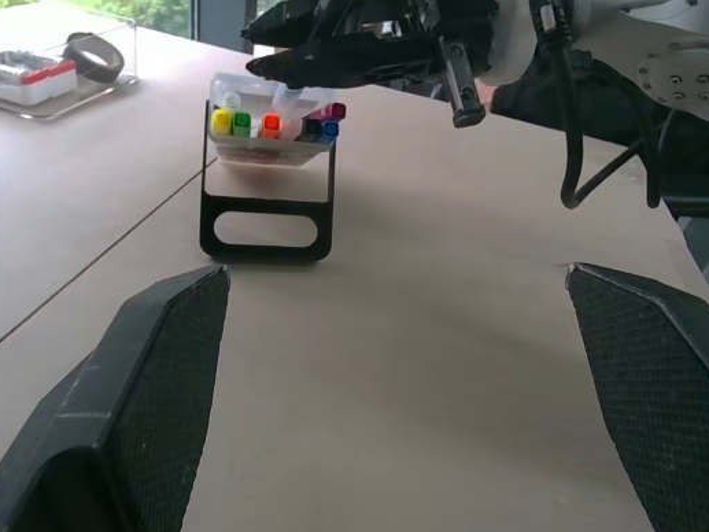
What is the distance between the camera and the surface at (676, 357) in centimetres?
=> 6.9
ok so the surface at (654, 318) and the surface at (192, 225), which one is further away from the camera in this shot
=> surface at (192, 225)
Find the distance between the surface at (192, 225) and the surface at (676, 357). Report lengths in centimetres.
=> 31.1
